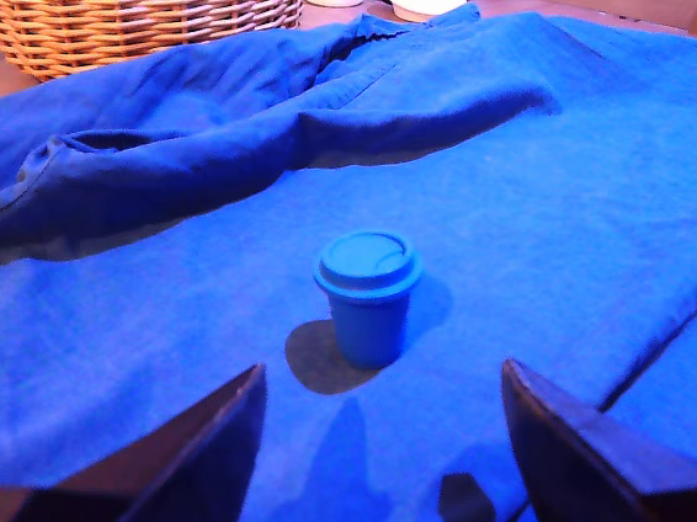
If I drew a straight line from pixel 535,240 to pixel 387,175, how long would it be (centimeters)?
approximately 9.2cm
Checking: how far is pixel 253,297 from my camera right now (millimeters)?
approximately 224mm
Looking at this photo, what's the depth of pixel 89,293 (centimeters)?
approximately 22.3cm
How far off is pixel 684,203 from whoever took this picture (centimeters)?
approximately 27.8cm
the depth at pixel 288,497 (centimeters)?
approximately 15.4cm
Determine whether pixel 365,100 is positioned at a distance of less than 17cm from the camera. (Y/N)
N
